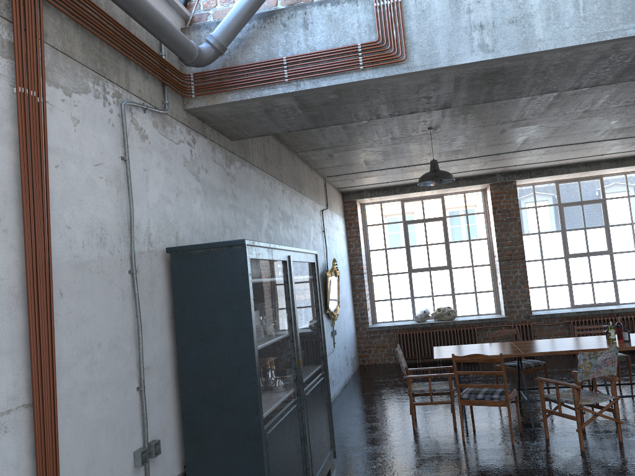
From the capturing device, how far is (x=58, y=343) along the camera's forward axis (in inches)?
104

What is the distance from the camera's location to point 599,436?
6002 millimetres

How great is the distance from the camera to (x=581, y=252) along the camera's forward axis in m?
12.2

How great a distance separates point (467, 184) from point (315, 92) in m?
8.35

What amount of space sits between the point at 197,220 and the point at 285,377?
1431 millimetres

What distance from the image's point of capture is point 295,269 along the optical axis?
505 cm

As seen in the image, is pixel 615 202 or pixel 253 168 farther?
pixel 615 202

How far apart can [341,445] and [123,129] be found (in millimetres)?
4666

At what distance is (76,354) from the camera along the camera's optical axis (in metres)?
2.76

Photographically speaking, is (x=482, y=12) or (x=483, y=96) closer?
(x=482, y=12)

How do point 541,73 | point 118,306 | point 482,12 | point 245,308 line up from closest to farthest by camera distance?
point 118,306 → point 245,308 → point 482,12 → point 541,73

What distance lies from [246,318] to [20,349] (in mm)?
1474

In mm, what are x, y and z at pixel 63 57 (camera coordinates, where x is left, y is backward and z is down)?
(1345, -2913, -954)

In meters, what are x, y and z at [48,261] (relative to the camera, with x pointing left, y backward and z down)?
(1.26, -2.58, 0.11)

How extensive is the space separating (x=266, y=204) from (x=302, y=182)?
2.18 meters

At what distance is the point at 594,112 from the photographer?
7493mm

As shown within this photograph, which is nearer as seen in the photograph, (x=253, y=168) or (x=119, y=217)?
(x=119, y=217)

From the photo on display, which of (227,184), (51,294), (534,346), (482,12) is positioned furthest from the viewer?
(534,346)

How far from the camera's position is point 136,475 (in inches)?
124

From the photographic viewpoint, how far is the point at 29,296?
7.95ft

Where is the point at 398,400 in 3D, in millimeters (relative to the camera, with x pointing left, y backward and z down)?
(-1263, -8585, 2531)

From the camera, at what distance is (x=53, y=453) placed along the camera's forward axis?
247 centimetres

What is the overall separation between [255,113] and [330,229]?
592 cm
